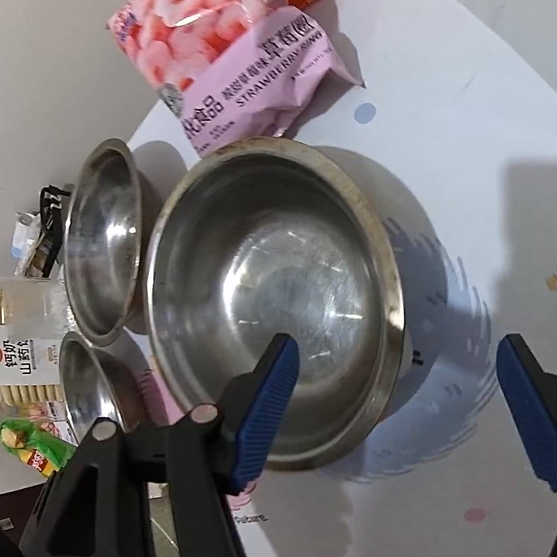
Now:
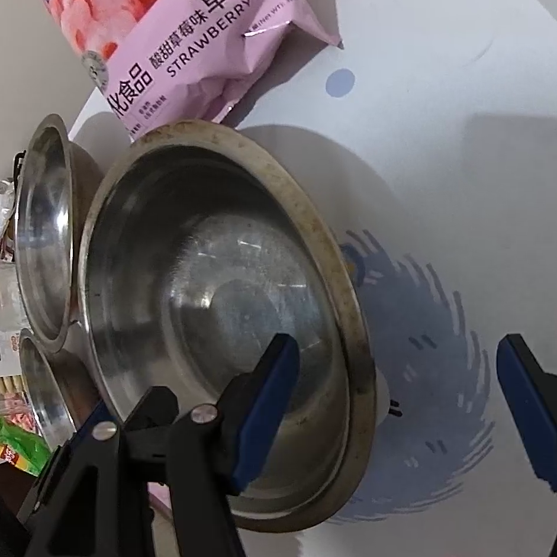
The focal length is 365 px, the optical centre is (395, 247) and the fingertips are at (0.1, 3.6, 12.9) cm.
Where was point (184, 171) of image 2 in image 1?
[250, 177]
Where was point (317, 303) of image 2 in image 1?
[354, 278]
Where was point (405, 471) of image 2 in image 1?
[428, 416]
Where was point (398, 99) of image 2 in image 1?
[409, 123]
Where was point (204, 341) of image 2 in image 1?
[255, 321]
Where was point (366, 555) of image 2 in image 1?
[394, 515]
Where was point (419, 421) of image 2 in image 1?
[437, 367]
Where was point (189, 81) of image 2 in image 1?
[253, 110]
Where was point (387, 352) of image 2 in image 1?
[411, 310]
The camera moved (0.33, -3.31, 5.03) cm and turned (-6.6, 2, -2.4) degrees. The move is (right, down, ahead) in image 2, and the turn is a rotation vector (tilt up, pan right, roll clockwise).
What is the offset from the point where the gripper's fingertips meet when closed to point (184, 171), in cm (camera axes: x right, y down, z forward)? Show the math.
In image 1: (250, 177)
Lens distortion: too large to triangulate
Estimated depth ≈ 13.8 cm
Right of the camera ≈ -9.2 cm
Down from the camera ≈ -3.3 cm
From the fingertips = (right, down, depth) − fingertips = (-9.2, -3.3, 13.8) − (0.1, 3.6, 12.9) = (-9.3, -6.9, 0.9) cm
Is that point where the fingertips would close? no
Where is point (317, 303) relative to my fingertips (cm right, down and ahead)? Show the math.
In image 1: (354, 278)
Lens distortion: small
With the camera's turn undone = (354, 278) rotated by (6.6, -2, 2.4) degrees = (341, 234)
Disparity in y = 234 − 303 = -69 px
Pixels from centre = 234 − 247 = -13 px
Depth = (focal length × move down − pixels from centre × move ahead) ÷ disparity = (365 × (-3.31) − (-13) × 5.03) ÷ (-69) = (-1208.15 − (-65.39)) ÷ (-69) = -1142.76 ÷ (-69) = 16.6 cm
Right of the camera = (x − centre x) × depth ÷ focal length = (317 − 395) × 16.6 ÷ 365 = -3.5 cm
Down from the camera = (y − centre y) × depth ÷ focal length = (303 − 247) × 16.6 ÷ 365 = 2.5 cm
From the fingertips = (right, down, depth) − fingertips = (-3.5, 2.5, 16.6) − (0.1, 3.6, 12.9) = (-3.6, -1.1, 3.7) cm
Is that point where the fingertips would close? no
